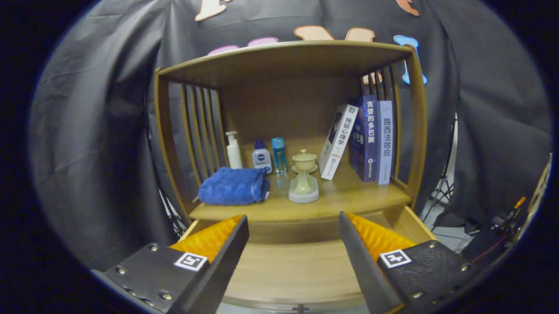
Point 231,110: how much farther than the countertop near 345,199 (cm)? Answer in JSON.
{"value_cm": 24.1}
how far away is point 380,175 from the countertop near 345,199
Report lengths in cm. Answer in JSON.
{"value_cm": 12.8}
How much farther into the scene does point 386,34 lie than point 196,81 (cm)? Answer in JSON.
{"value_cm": 10.4}
